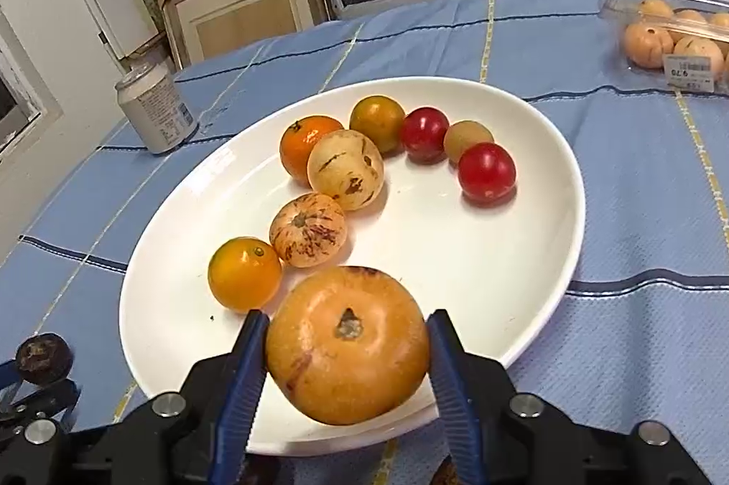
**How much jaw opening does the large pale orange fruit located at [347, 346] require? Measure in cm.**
~4.1 centimetres.

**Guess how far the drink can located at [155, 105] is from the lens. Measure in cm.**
~41.4 centimetres.

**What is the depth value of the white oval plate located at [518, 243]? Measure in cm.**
~19.8 centimetres.

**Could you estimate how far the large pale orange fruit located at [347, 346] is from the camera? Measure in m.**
~0.100 metres.

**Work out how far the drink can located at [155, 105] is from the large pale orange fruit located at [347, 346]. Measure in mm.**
~395 millimetres.

